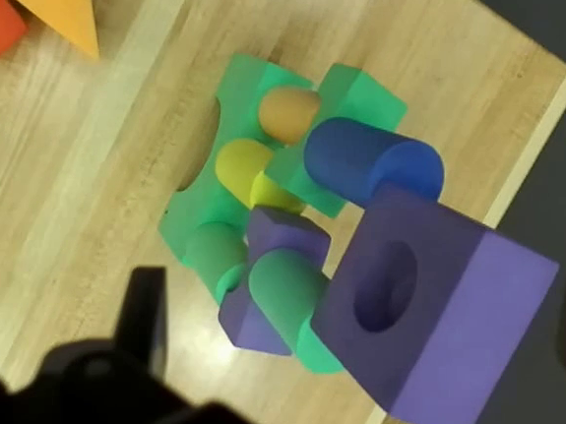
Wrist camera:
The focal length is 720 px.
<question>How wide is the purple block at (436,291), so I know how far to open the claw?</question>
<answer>3.2 inches.</answer>
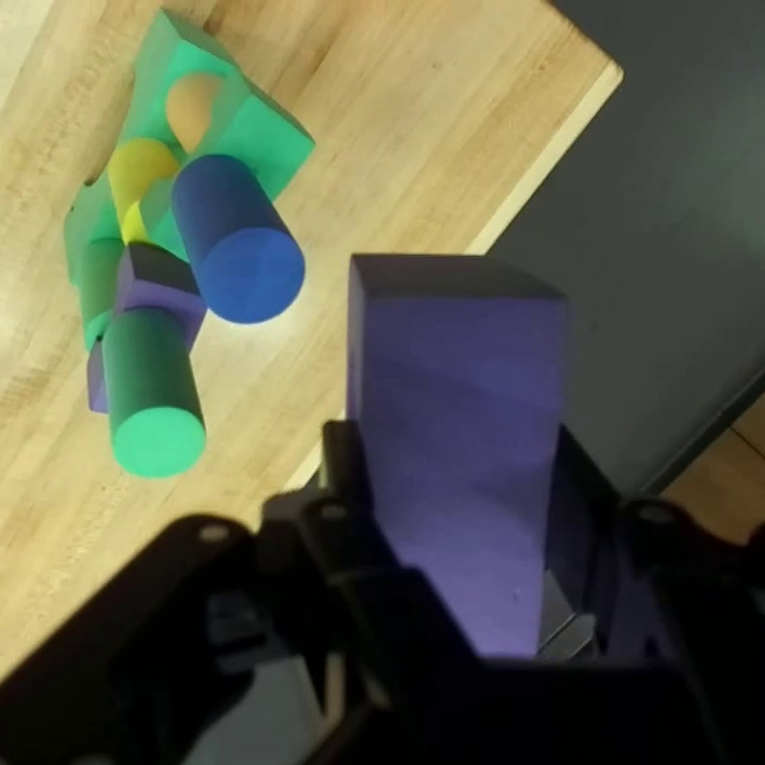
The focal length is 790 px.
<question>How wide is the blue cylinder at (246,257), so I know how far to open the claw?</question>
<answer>1.4 inches.</answer>
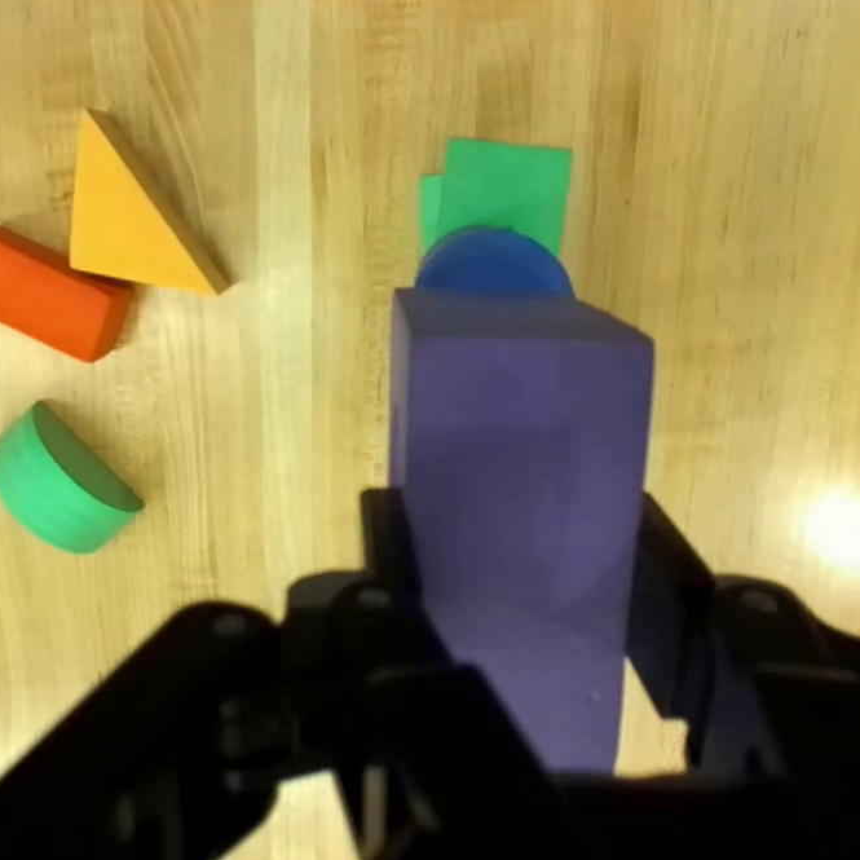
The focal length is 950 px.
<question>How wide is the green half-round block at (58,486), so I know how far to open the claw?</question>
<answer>2.0 inches.</answer>
